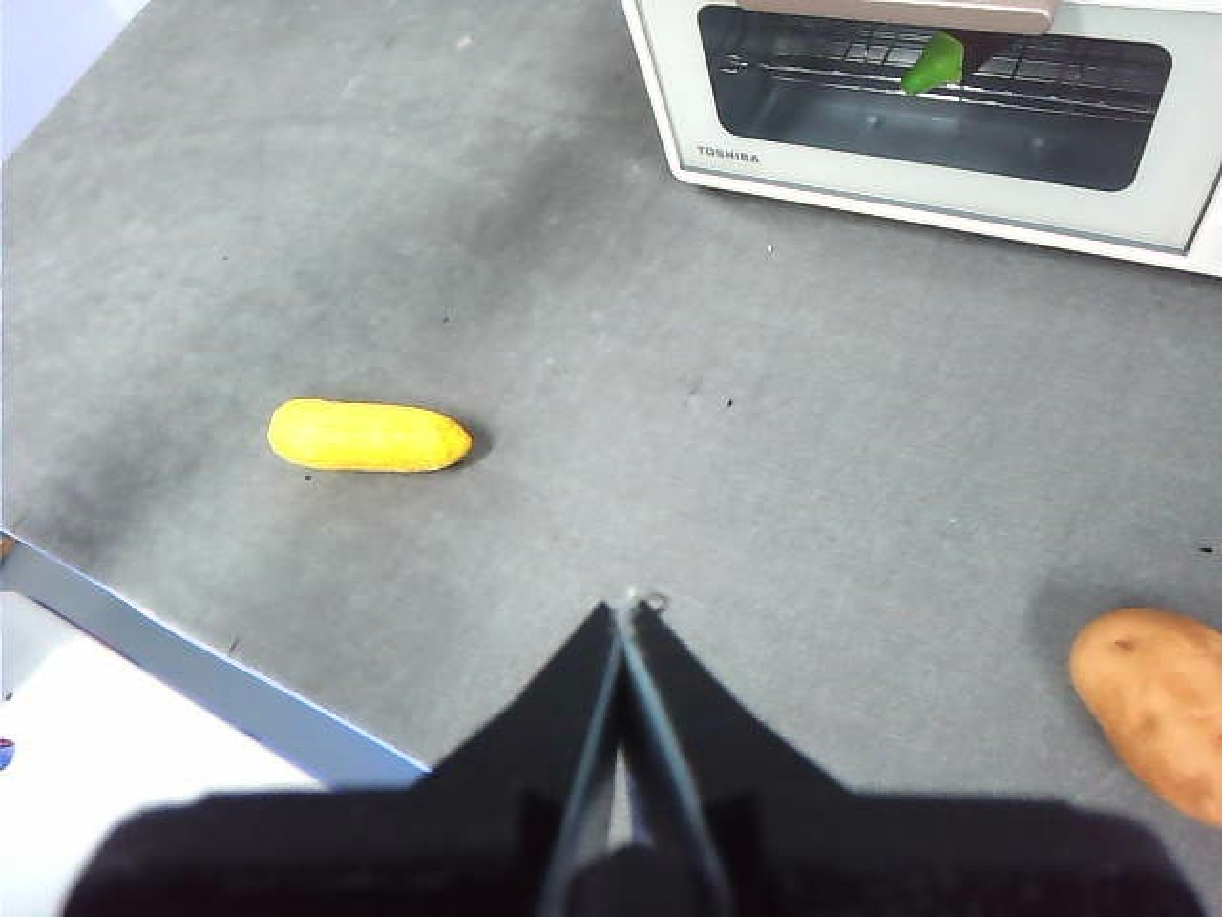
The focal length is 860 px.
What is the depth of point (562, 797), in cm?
7.8
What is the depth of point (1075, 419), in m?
0.455
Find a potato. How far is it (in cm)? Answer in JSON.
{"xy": [1156, 709], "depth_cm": 34.0}
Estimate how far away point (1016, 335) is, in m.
0.484
